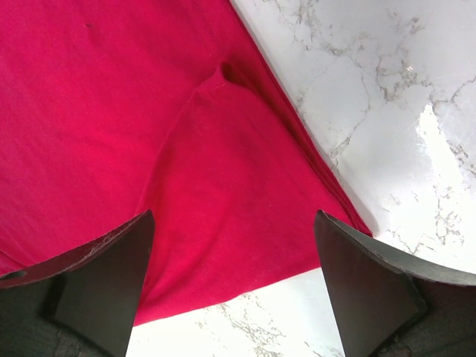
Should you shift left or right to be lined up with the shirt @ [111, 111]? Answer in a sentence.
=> To bring the tool in line with the shirt @ [111, 111], nudge it left.
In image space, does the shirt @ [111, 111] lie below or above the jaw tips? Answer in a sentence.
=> In the image, the shirt @ [111, 111] is above the jaw tips.
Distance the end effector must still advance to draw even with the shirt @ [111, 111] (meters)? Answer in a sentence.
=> The approach-axis offset between the TCP and the shirt @ [111, 111] is 0.099 m.
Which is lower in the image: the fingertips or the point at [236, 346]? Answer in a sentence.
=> The point at [236, 346] is lower in the image.
